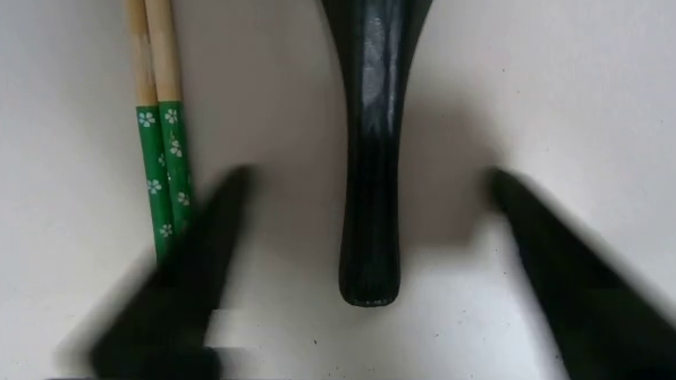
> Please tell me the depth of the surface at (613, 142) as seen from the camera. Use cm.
Depth: 13.6 cm.
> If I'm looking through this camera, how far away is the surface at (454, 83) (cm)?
13.1 cm or so.
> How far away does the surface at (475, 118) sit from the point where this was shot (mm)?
I'd say 134 mm.
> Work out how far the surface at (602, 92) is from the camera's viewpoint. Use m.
0.131 m or so.
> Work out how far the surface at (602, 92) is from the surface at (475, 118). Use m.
About 0.047 m, straight-line.
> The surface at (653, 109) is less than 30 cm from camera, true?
Yes.
